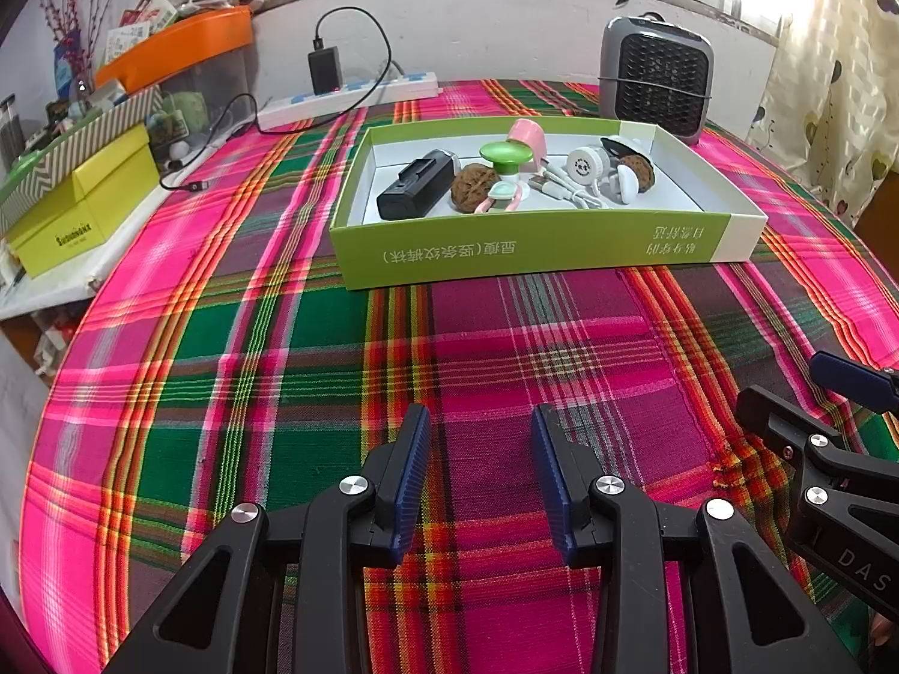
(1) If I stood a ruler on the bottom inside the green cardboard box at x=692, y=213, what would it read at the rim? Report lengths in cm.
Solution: 3.4 cm
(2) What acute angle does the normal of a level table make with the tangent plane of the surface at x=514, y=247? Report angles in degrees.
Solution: 1°
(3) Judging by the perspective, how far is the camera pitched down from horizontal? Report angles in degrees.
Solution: 51°
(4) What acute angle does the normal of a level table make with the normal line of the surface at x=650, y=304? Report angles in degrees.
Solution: 0°
